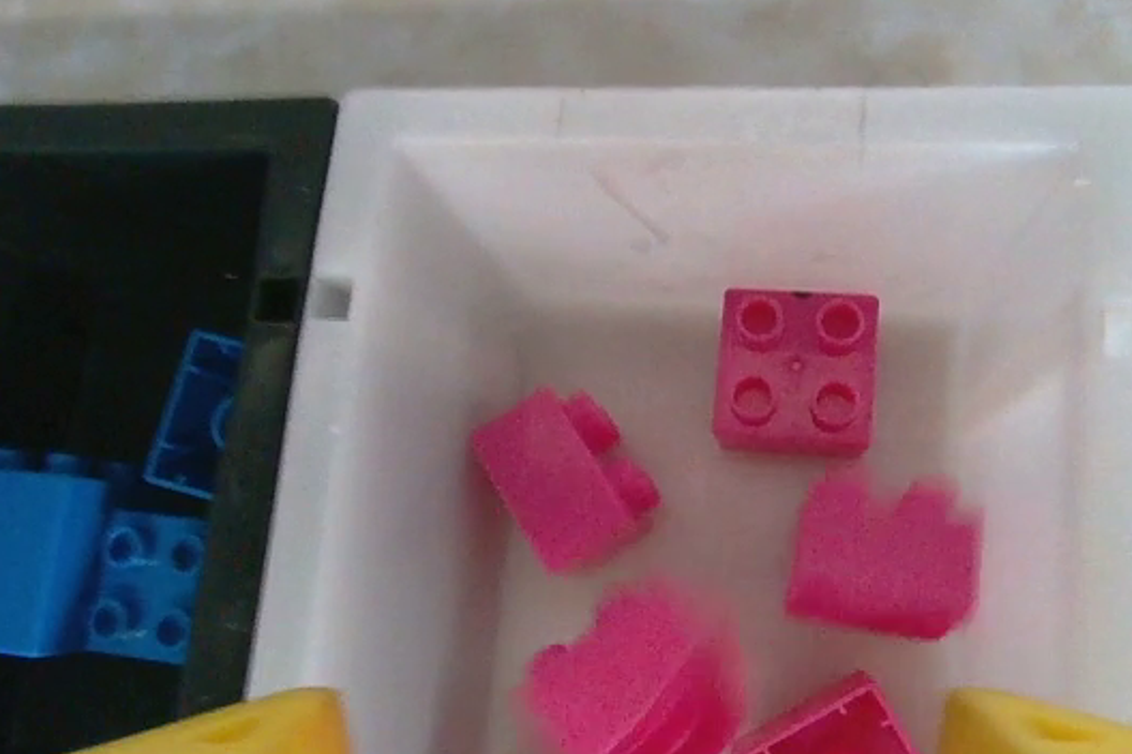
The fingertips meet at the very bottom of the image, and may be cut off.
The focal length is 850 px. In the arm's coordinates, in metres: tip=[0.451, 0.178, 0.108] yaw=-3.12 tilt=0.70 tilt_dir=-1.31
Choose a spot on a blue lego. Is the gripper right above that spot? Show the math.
Blue lego: pixel (24, 523)
Going straight down, the gripper lands at: (704, 684)
Gap right in the image ≈ -0.145 m
Gap up in the image ≈ 0.030 m
Image right, in the arm's axes = (cos(yaw), sin(yaw)) = (cos(-3.12), sin(-3.12)) = (-1.000, -0.022)
Image up, in the arm's axes = (-sin(yaw), cos(yaw)) = (0.022, -1.000)
Move = gap right × image right + gap up × image up = -0.145 × (-1.000, -0.022) + 0.030 × (0.022, -1.000) = (0.146, -0.027) m
New position = tip + move = (0.451, 0.178) + (0.146, -0.027) = (0.597, 0.151) m
Length of the move = √(0.146² + (-0.027)²) = 0.148 m
Lined up (within 0.02 m)? 0.148 ≥ 0.02, so no
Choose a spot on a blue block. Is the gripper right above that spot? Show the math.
Blue block: pixel (181, 463)
Going straight down, the gripper lands at: (704, 684)
Gap right in the image ≈ -0.103 m
Gap up in the image ≈ 0.041 m
Image right, in the arm's axes = (cos(yaw), sin(yaw)) = (cos(-3.12), sin(-3.12)) = (-1.000, -0.022)
Image up, in the arm's axes = (-sin(yaw), cos(yaw)) = (0.022, -1.000)
Move = gap right × image right + gap up × image up = -0.103 × (-1.000, -0.022) + 0.041 × (0.022, -1.000) = (0.104, -0.039) m
New position = tip + move = (0.451, 0.178) + (0.104, -0.039) = (0.555, 0.139) m
Length of the move = √(0.104² + (-0.039)²) = 0.111 m
Lined up (within 0.02 m)? 0.111 ≥ 0.02, so no
